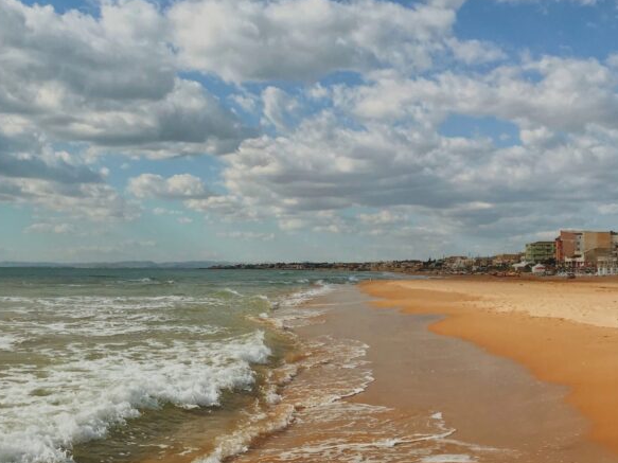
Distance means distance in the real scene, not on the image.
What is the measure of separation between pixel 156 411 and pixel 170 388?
95cm

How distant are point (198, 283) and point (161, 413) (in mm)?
63361

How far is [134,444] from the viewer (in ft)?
26.7

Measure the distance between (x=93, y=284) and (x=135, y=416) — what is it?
59136 mm

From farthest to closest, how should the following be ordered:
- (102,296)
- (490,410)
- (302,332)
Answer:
(102,296) → (302,332) → (490,410)

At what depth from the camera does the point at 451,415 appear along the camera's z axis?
29.5ft

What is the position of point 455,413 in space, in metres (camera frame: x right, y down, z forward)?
(2.31, 2.87, 9.10)

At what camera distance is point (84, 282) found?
71.9 m

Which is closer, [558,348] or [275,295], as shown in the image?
[558,348]

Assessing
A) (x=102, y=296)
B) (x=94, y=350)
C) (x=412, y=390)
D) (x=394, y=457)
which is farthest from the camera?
(x=102, y=296)

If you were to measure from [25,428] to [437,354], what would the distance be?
32.6ft

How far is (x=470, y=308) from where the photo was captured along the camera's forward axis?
27795 millimetres

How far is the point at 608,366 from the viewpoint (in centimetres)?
1161

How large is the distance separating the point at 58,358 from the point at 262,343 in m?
5.39

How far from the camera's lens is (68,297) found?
39027mm

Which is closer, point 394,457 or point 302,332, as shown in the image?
point 394,457

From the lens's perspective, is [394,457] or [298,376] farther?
[298,376]

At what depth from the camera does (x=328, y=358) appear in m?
15.3

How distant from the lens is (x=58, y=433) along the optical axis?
26.3ft

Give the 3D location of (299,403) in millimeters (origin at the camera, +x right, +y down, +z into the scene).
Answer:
(-170, 3103, 10473)

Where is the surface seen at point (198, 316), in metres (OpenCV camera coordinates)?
(-4.88, 3.77, 25.75)

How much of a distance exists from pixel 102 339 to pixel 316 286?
48860 mm

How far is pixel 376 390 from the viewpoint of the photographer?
11.1 meters
